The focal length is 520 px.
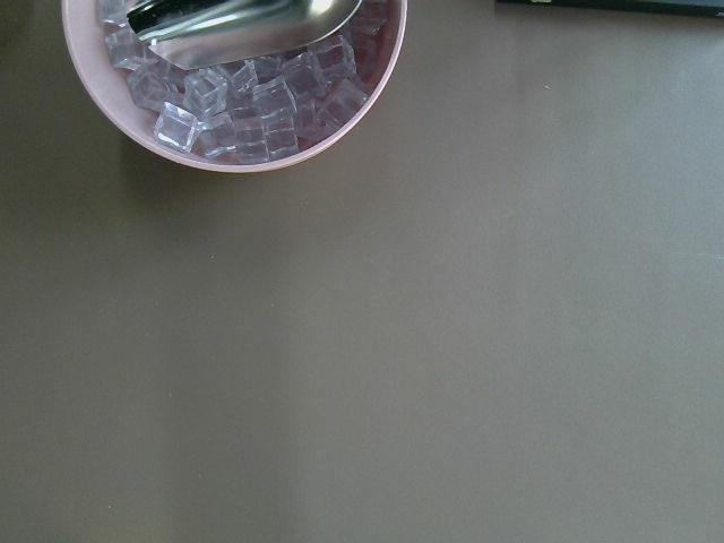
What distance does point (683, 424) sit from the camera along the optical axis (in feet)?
1.329

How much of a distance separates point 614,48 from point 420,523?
1.302ft

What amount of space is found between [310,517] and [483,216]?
0.265 metres

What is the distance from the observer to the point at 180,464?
39.6 centimetres

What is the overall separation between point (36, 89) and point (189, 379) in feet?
0.816

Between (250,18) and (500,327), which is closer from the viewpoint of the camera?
(250,18)

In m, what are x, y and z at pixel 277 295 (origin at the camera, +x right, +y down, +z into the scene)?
(-0.065, 0.020, 0.399)

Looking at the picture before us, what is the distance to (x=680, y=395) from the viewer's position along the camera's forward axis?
0.405 metres

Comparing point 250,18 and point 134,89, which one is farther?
point 134,89

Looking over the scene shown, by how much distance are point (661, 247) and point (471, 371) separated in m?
0.177

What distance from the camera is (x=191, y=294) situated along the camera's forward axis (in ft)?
1.303

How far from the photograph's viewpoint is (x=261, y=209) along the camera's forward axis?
39.9 cm

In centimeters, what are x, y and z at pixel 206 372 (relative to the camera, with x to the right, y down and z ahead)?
(-11.9, 7.8, 39.7)

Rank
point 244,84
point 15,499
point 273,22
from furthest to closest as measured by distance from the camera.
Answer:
point 15,499 → point 244,84 → point 273,22

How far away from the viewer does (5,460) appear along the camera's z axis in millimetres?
393

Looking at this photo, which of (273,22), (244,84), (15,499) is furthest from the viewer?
(15,499)

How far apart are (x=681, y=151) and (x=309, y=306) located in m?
0.313

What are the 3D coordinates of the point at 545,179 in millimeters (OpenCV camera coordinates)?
(141, -70, 404)

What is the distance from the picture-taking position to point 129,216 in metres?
0.397

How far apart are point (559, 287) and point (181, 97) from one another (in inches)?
11.97

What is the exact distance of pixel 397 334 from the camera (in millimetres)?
400

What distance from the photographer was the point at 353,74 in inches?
13.26

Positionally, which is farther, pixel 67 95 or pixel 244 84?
pixel 67 95
